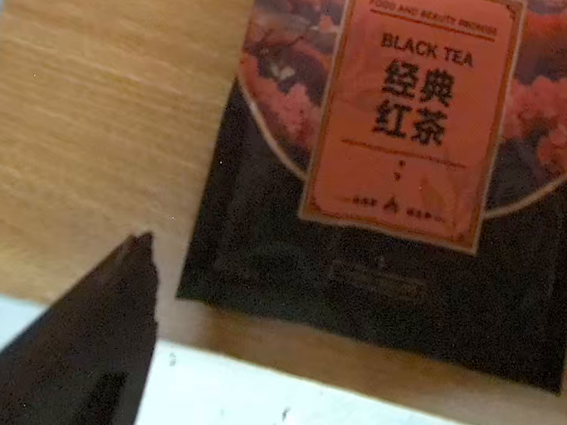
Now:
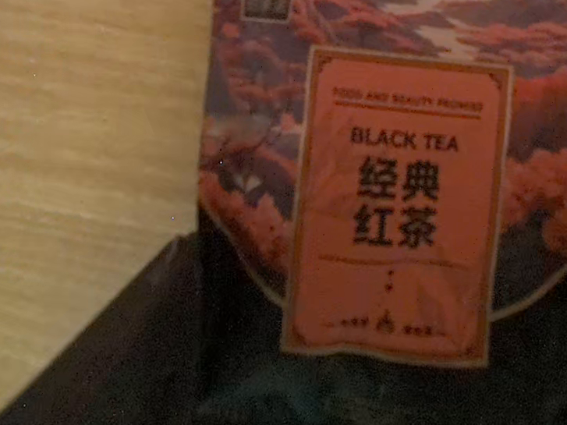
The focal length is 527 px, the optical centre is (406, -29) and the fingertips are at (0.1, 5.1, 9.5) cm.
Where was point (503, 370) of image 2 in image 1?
[489, 259]
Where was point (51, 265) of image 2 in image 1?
[99, 117]
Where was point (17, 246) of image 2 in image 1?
[70, 96]
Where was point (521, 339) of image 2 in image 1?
[507, 237]
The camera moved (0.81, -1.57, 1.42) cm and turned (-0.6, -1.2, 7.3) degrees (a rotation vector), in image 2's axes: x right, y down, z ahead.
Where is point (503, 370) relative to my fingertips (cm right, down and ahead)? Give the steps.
In image 1: (489, 259)
Lens distortion: small
Corrected for the turn = (489, 259) rotated by (0.6, 1.2, -7.3) degrees = (535, 240)
Shift in y = 240 − 370 = -130 px
Pixels from centre = 240 − (-29) = 269 px
Depth = (focal length × move down − pixels from centre × move ahead) ÷ shift = (527 × (-1.57) − 269 × 1.42) ÷ (-130) = (-827.39 − 381.98) ÷ (-130) = -1209.37 ÷ (-130) = 9.3 cm
Right of the camera ≈ 1.7 cm
Down from the camera ≈ 6.6 cm
Offset = (right, down, depth) − fingertips = (1.7, 6.6, 9.3) − (0.1, 5.1, 9.5) = (1.6, 1.5, -0.2) cm
Is that point where the fingertips would close? maybe
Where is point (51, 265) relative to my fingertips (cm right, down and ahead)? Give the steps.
In image 1: (99, 117)
Lens distortion: small
Corrected for the turn = (99, 117) rotated by (0.6, 1.2, -7.3) degrees = (135, 146)
Shift in y = 146 − 265 = -119 px
Pixels from centre = 146 − (-29) = 175 px
Depth = (focal length × move down − pixels from centre × move ahead) ÷ shift = (527 × (-1.57) − 175 × 1.42) ÷ (-119) = (-827.39 − 248.5) ÷ (-119) = -1075.89 ÷ (-119) = 9.0 cm
Right of the camera ≈ -6.0 cm
Down from the camera ≈ 4.7 cm
Offset = (right, down, depth) − fingertips = (-6.0, 4.7, 9.0) − (0.1, 5.1, 9.5) = (-6.1, -0.4, -0.5) cm
Is that point where the fingertips would close? no
